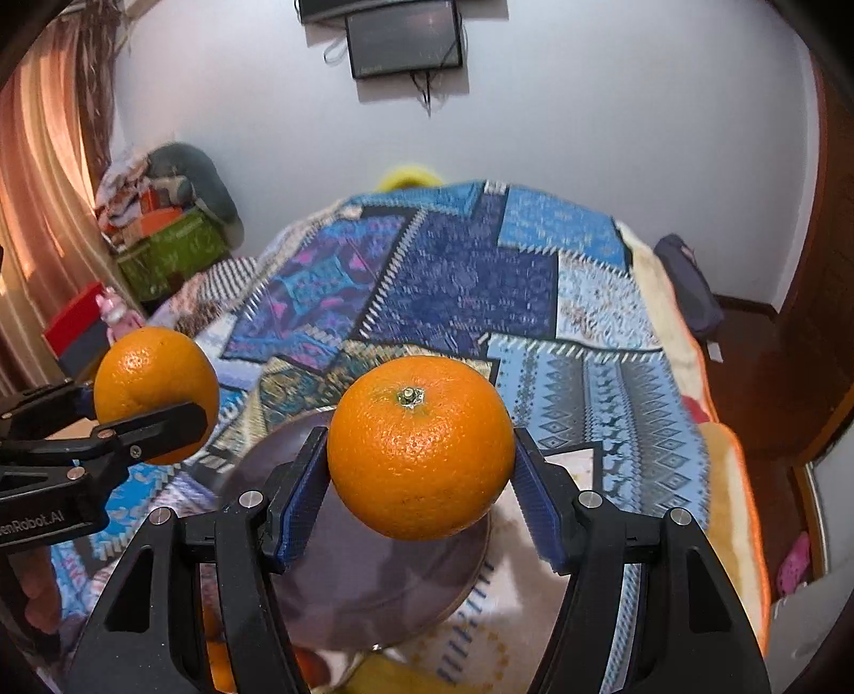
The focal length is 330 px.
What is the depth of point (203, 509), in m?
0.21
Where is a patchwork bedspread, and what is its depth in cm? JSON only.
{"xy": [520, 283], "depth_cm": 36.9}
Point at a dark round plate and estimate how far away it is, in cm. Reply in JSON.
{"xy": [360, 589], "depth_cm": 16.4}
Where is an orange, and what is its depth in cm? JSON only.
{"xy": [419, 449], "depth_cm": 8.7}
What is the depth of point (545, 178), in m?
1.08
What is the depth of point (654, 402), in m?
0.22
